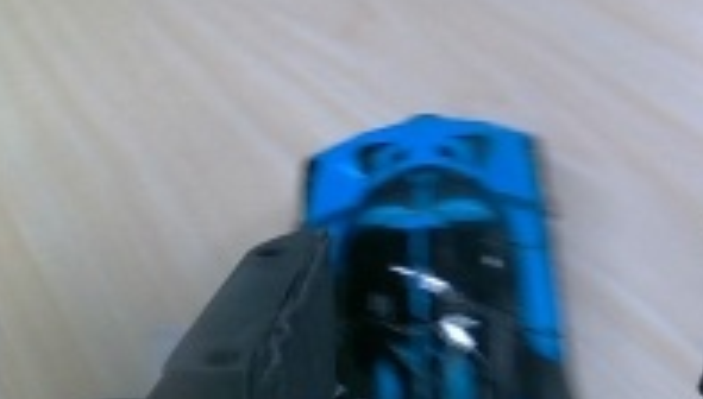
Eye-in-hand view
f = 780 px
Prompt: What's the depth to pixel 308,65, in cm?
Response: approximately 29.7 centimeters

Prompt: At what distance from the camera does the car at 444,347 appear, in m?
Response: approximately 0.158 meters

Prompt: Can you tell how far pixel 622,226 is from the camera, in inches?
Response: approximately 8.4 inches

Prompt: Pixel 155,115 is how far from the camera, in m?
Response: approximately 0.292 meters

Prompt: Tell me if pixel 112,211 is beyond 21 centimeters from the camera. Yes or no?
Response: yes

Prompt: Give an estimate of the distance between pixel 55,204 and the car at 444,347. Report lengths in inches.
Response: approximately 6.4 inches

